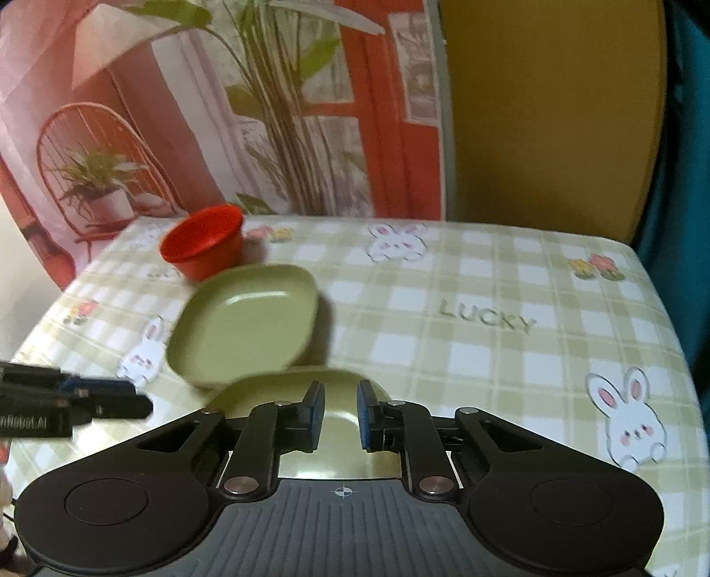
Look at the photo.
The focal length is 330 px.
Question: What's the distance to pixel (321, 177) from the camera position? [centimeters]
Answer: 48.4

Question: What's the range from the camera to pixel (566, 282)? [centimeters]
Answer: 30.5

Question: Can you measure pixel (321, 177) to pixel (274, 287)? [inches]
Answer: 8.8

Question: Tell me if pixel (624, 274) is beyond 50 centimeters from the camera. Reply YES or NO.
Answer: NO.

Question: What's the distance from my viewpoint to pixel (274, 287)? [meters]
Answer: 0.356

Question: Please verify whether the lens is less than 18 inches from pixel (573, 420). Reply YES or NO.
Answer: YES.

